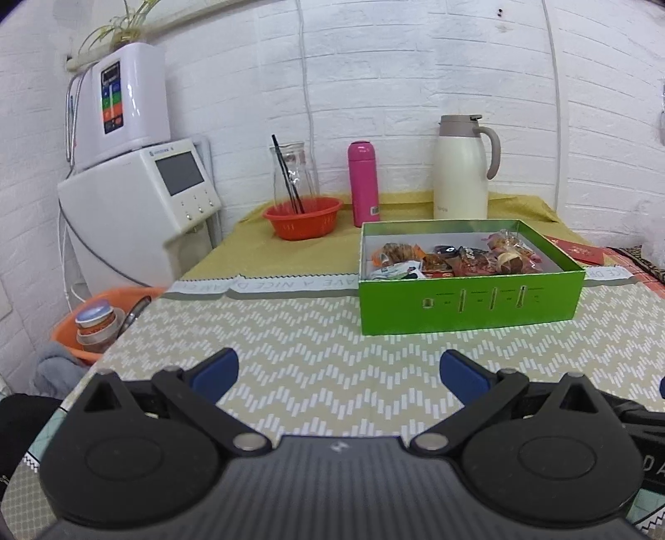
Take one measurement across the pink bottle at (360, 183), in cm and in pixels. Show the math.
Actual size ≈ 6.3 cm
Endpoints: (350, 185), (377, 182)
Size in pixels = √((377 − 350)² + (185 − 182)²) = 27 px
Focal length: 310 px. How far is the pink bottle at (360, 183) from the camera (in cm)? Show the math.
Depth = focal length × actual size / size in pixels = 310 × 6.3 / 27 = 72.3 cm
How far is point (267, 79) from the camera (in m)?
0.66
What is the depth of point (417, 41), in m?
0.58
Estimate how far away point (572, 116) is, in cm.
58.9
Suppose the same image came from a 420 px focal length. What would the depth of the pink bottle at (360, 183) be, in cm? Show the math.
Depth = focal length × actual size / size in pixels = 420 × 6.3 / 27 = 98.0 cm
